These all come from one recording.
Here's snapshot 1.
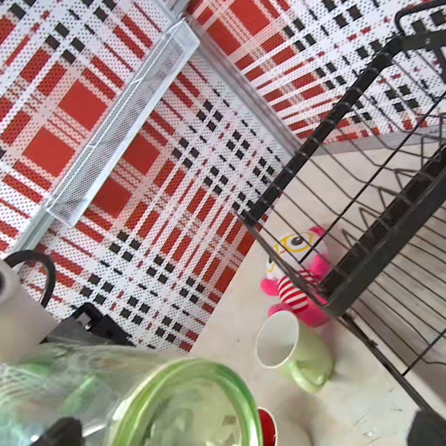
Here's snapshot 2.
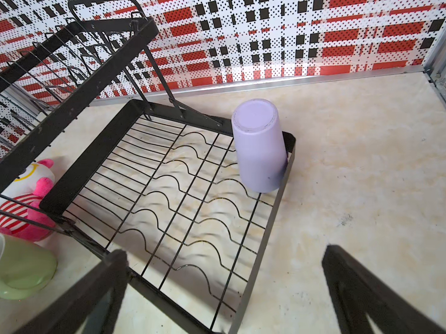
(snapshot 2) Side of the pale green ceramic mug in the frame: left.
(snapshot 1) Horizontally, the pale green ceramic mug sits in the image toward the right.
